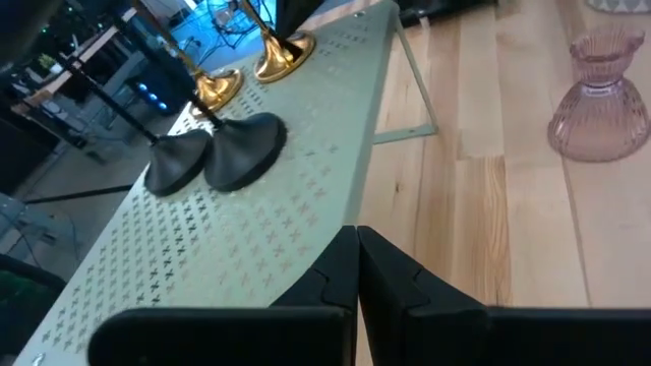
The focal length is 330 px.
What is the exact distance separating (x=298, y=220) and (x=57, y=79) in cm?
347.7

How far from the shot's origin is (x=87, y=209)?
3.020 meters

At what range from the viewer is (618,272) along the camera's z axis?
0.219 metres

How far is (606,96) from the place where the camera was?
24.7cm

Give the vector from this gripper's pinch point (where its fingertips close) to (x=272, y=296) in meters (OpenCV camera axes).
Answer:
(-0.036, 0.031, 0.041)

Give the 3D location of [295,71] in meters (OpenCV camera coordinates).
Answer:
(-0.028, -0.099, 0.283)

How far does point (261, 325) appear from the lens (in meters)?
0.035

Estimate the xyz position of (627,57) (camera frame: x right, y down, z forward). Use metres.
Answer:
(0.202, -0.087, 0.220)

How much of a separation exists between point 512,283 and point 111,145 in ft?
14.311

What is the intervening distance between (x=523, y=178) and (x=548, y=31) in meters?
0.218

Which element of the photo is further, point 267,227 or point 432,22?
point 432,22

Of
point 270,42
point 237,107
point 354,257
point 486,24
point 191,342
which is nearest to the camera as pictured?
point 191,342

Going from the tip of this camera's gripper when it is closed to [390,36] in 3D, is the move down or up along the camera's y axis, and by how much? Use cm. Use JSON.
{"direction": "up", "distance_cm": 13.3}

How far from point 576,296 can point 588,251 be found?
0.036m

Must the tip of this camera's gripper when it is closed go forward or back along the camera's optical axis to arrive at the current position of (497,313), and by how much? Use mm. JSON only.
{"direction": "back", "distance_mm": 75}

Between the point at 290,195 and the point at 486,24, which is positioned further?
the point at 486,24

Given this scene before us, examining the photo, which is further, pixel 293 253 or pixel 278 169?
pixel 278 169

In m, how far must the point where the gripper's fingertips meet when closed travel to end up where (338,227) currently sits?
0.047

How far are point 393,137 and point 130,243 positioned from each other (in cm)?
29.5

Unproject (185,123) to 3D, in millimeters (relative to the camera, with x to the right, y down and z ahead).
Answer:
(-143, -64, 331)

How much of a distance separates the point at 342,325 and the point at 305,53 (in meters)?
0.281

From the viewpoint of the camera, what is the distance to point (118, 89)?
315.2 centimetres

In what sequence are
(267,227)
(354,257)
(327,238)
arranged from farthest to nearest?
(267,227) > (327,238) > (354,257)

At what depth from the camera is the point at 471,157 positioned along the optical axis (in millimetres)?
333

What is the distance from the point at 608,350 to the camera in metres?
0.036

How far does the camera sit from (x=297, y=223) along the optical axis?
17.2 centimetres

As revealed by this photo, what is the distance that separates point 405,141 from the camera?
0.391m
